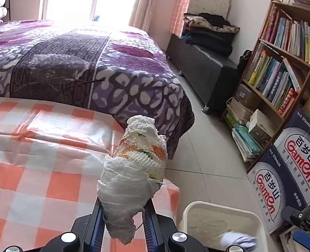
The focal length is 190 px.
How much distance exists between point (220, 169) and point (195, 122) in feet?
1.295

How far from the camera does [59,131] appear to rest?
0.373 m

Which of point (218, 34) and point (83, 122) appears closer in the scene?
point (83, 122)

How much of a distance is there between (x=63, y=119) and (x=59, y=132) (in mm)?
59

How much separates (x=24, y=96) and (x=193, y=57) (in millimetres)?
1406

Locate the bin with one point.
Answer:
[228, 213]

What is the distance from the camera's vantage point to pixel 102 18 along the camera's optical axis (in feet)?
7.176

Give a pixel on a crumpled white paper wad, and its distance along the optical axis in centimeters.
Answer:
(134, 173), 9.7 centimeters

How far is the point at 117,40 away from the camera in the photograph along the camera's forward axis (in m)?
0.881

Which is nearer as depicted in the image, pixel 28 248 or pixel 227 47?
pixel 28 248

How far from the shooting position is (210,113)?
4.482ft

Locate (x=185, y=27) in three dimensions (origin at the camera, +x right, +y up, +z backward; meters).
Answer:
(0.340, 0.991, -1.686)

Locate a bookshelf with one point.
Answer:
(285,55)

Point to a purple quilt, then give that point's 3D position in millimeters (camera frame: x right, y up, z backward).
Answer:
[55, 67], at (-277, 181, -469)

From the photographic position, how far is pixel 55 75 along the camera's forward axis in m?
0.467

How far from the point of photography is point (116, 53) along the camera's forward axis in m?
0.664

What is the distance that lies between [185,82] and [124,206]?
178.9cm

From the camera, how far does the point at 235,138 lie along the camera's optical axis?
3.422ft

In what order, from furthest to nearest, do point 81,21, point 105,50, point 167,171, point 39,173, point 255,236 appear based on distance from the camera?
point 81,21 > point 167,171 > point 105,50 > point 255,236 > point 39,173

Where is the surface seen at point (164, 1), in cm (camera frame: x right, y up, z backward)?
(19.5, 162.5, -203.3)

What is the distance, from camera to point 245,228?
371 mm
